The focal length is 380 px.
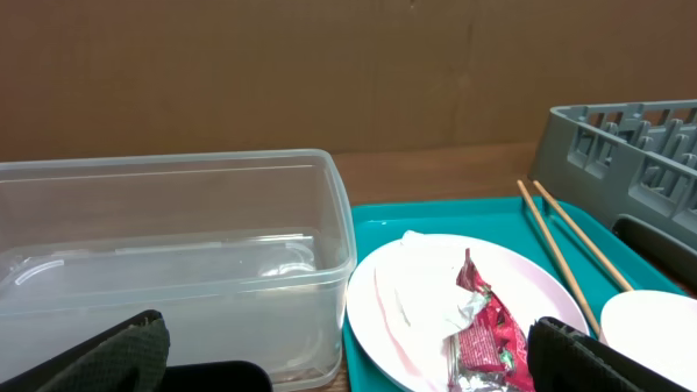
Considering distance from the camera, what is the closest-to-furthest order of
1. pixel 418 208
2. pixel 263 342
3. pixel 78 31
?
1. pixel 263 342
2. pixel 418 208
3. pixel 78 31

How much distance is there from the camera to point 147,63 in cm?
51.7

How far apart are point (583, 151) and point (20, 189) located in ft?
1.987

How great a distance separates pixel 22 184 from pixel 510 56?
0.646 m

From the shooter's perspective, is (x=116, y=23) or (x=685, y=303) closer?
(x=685, y=303)

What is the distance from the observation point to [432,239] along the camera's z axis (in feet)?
1.220

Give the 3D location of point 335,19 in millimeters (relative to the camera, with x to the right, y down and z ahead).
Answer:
(-18, -248, 530)

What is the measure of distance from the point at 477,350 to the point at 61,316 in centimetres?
24.1

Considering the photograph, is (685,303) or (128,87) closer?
(685,303)

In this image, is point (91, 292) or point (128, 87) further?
point (128, 87)

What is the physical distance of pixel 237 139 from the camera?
0.592 meters

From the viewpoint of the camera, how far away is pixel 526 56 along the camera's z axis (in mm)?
607

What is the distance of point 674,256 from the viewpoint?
1.223ft

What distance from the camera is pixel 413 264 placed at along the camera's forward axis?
1.112 ft

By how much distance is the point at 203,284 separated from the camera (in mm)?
203

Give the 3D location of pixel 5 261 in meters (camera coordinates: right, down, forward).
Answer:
(-0.317, 0.060, 0.347)

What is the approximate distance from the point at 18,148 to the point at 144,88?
209mm

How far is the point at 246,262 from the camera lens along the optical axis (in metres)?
0.376

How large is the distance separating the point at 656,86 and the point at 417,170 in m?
0.497

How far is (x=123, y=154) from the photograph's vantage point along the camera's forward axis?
0.574m

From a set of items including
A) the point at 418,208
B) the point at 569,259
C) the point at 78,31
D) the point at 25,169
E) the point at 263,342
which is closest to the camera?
the point at 263,342

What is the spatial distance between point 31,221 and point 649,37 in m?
0.899

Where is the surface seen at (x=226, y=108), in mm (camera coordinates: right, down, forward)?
(-182, -130, 566)
